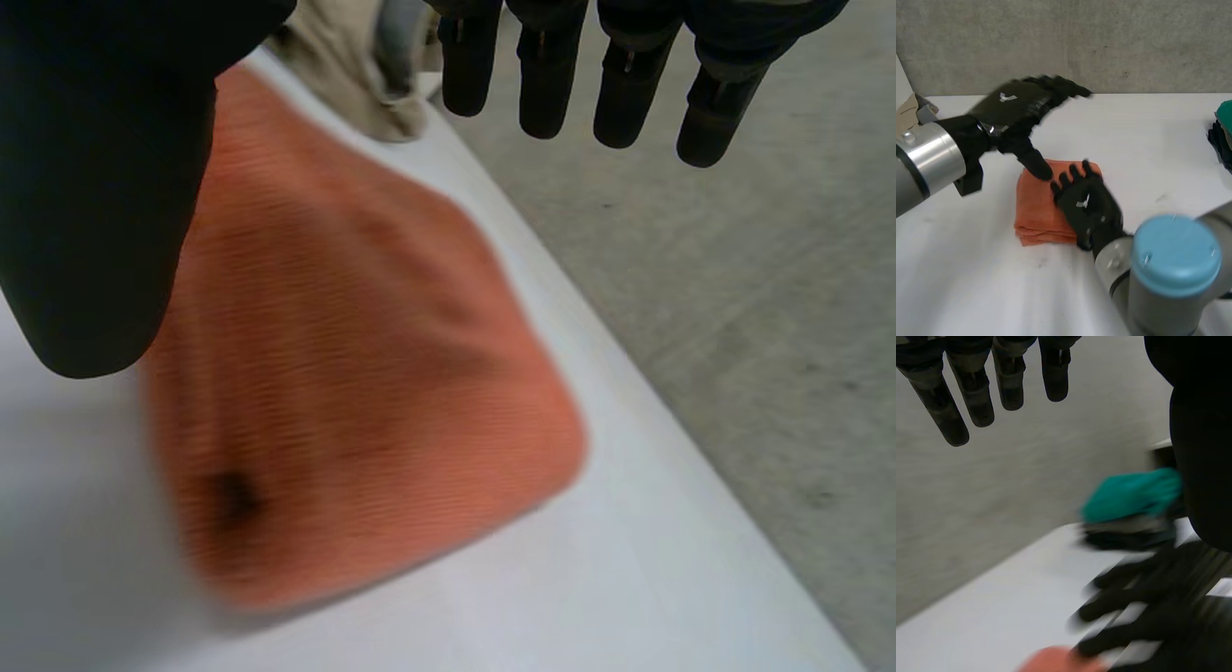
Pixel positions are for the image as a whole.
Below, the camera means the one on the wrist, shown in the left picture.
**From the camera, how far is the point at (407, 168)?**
534 millimetres

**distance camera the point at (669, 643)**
296 millimetres

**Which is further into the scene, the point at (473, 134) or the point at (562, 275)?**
The point at (473, 134)

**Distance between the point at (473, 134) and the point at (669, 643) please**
758 millimetres

